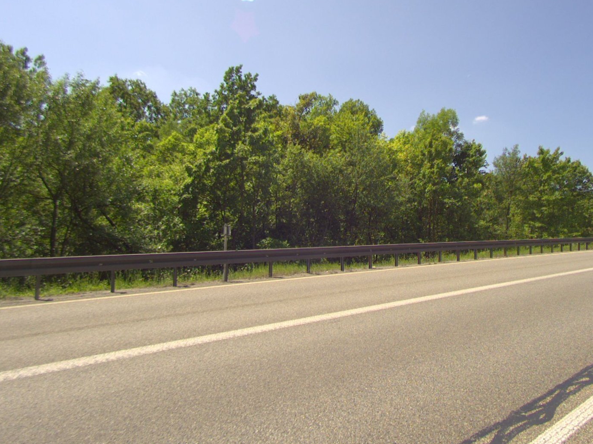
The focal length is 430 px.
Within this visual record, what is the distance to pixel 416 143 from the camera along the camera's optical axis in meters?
29.5

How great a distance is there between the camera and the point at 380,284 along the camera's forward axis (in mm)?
9810

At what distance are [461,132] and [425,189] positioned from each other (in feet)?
22.3

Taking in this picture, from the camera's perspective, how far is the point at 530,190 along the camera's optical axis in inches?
1419

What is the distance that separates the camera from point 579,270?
12.8 meters

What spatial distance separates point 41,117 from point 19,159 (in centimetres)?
156

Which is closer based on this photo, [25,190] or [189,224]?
[25,190]

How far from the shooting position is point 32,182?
42.3 ft

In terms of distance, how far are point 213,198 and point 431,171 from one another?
14.9m

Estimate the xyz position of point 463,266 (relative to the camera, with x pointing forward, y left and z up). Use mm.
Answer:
(13820, -5544, -1433)

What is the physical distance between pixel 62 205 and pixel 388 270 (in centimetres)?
1291

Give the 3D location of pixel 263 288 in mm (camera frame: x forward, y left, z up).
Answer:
(9169, 706, -1377)

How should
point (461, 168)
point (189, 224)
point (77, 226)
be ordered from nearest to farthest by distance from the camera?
point (77, 226), point (189, 224), point (461, 168)

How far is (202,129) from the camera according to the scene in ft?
91.5

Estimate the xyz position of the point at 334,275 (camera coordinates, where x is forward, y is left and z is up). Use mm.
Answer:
(11344, -1021, -1390)

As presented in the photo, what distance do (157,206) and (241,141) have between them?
17.6ft

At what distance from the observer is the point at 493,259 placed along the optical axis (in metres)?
16.7

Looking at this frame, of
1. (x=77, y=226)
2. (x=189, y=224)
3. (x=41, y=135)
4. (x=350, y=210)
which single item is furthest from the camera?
(x=350, y=210)

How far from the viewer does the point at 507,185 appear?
38784 mm

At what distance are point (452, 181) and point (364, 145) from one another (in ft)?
42.0

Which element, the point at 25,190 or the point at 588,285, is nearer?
the point at 588,285

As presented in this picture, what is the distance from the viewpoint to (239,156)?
686 inches

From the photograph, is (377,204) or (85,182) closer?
(85,182)
